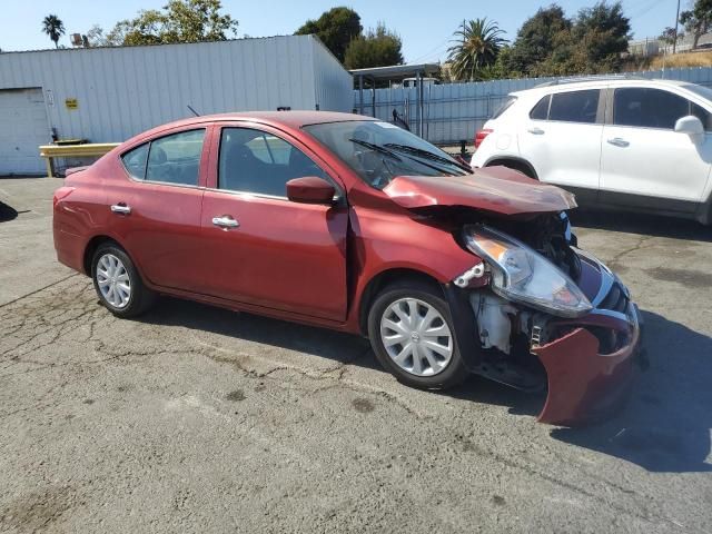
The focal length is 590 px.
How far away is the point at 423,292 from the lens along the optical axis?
3.33m

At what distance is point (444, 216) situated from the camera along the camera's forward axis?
3.34 meters

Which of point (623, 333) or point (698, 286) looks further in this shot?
point (698, 286)

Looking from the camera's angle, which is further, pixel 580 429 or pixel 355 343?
pixel 355 343

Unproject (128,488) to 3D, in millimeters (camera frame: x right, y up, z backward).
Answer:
(-1053, -1028, -2717)

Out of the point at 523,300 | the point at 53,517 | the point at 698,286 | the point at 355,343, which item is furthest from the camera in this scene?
the point at 698,286

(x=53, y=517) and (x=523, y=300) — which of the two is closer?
(x=53, y=517)

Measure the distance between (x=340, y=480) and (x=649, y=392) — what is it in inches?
76.2

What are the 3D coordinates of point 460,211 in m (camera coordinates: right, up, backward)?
(0.59, 0.31, -3.33)

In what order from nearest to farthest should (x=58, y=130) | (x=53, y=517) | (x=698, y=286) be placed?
(x=53, y=517)
(x=698, y=286)
(x=58, y=130)

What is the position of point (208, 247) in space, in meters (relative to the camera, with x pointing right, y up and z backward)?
(-1.04, 0.14, -4.15)

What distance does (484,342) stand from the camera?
126 inches

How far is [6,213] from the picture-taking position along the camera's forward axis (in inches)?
410

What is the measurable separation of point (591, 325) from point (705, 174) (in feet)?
14.8

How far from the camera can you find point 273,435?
312cm

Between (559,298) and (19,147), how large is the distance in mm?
19032

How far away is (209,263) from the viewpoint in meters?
4.19

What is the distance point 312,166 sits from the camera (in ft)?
12.4

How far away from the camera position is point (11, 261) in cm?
700

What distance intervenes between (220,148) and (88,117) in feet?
49.4

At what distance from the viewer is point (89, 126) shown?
56.6ft

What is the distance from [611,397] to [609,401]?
20 mm

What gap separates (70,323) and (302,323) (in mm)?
2209
